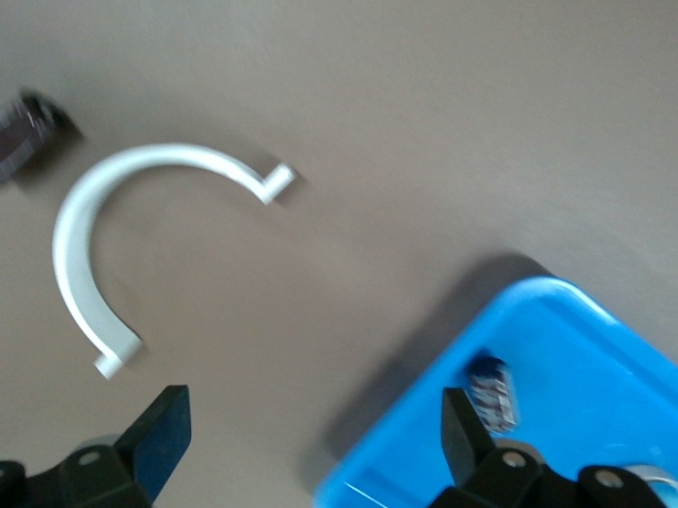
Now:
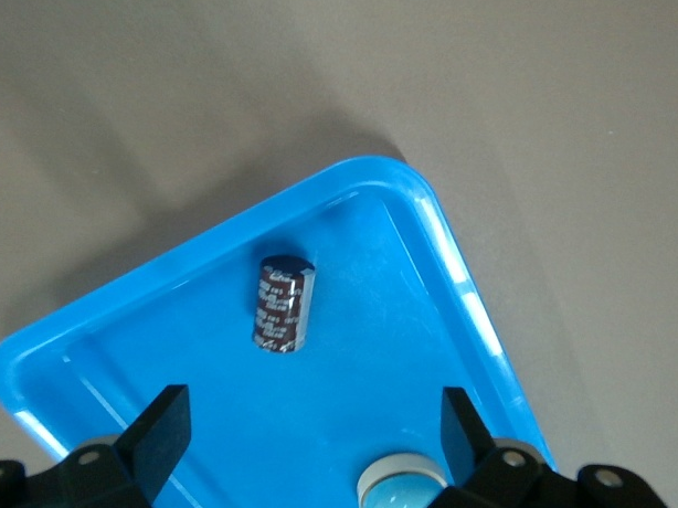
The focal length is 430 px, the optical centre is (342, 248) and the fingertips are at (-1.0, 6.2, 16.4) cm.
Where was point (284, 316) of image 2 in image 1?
[498, 405]
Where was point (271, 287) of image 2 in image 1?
[480, 388]
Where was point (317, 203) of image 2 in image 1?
[495, 323]
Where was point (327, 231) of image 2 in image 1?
[511, 337]
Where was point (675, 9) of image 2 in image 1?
out of view
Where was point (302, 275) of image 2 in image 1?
[500, 372]
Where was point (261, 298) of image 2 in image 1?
[476, 398]
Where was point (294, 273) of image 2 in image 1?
[493, 373]
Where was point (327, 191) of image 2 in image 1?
[499, 313]
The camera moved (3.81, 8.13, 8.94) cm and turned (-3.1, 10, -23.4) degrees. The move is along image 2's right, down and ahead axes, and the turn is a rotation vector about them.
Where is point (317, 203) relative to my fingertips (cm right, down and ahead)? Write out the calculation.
In image 1: (495, 323)
Lens distortion: small
Corrected for the turn = (495, 323) rotated by (3.1, -10, 23.4) degrees = (380, 335)
Shift in y = 335 - 203 = 132 px
Pixels from centre = 335 - 248 = 87 px
Depth = (focal length * move down - pixels from centre * move ahead) / shift = (430 * 8.13 - 87 * 8.94) / 132 = (3495.9 - 777.78) / 132 = 2718.12 / 132 = 20.6 cm
Right of the camera = (x - centre x) * depth / focal length = (317 - 342) * 20.6 / 430 = -1.2 cm
Down from the camera = (y - centre y) * depth / focal length = (203 - 248) * 20.6 / 430 = -2.2 cm
Offset = (right, down, depth) - fingertips = (-1.2, -2.2, 20.6) - (-1.0, 6.2, 16.4) = (-0.2, -8.4, 4.2) cm
Between the fingers? no
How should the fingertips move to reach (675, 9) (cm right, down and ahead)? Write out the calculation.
In image 1: out of view, so can't triangulate
Depth by eye ~ 20.7 cm
Right of the camera = (x - centre x) * depth / focal length = (675 - 342) * 20.7 / 430 = 16.0 cm
Down from the camera = (y - centre y) * depth / focal length = (9 - 248) * 20.7 / 430 = -11.5 cm
Offset = (right, down, depth) - fingertips = (16.0, -11.5, 20.7) - (-1.0, 6.2, 16.4) = (17.0, -17.7, 4.3) cm
Between the fingers? no
